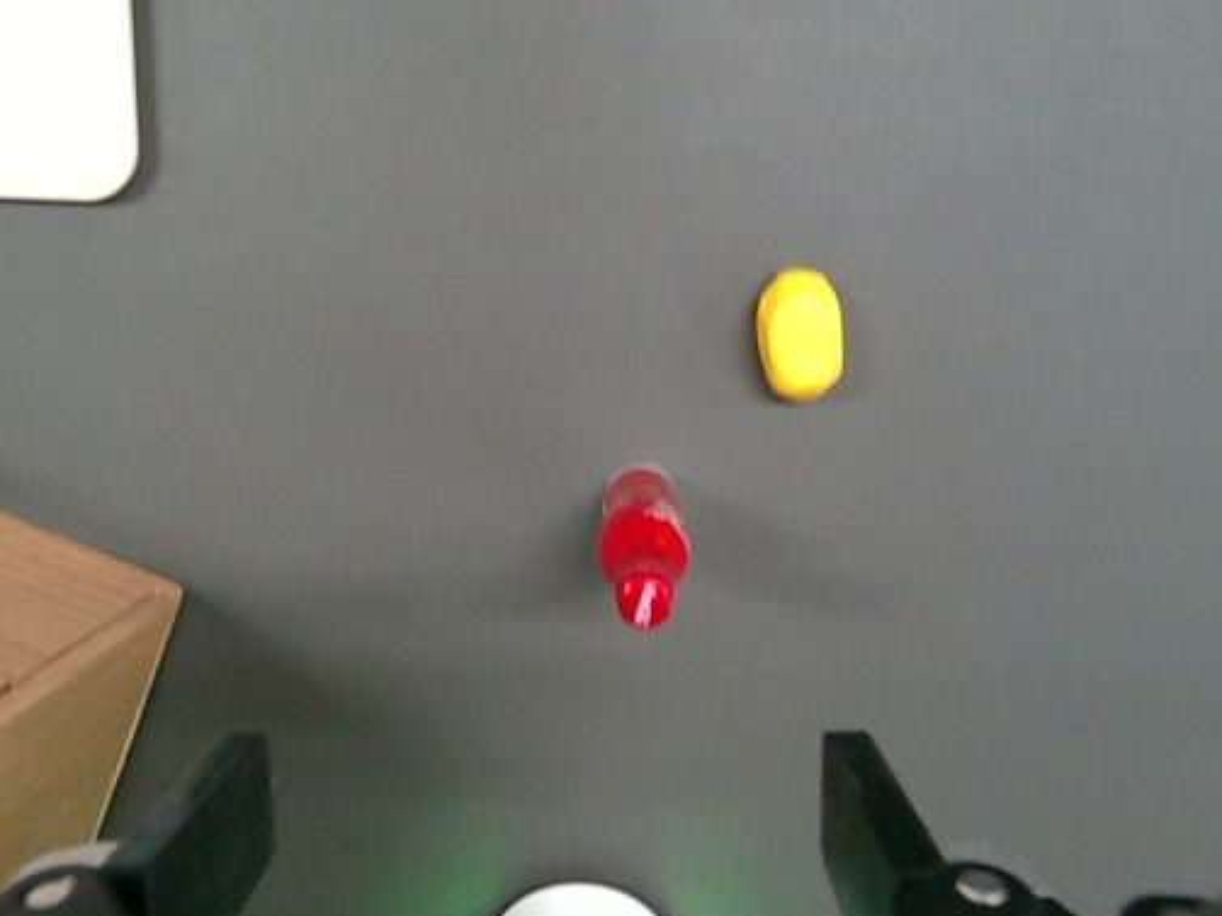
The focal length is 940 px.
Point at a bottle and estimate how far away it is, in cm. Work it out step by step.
Pixel: (645, 547)
Opposite edges: (601, 546), (688, 546)
Size in pixels = 688 - 601 = 87 px
Physical size: about 4.8 cm
Depth = focal length * physical size / size in pixels = 940 * 4.8 / 87 = 51.9 cm
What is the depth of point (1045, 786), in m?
0.673
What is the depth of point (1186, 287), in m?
0.605
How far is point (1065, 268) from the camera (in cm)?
60.4
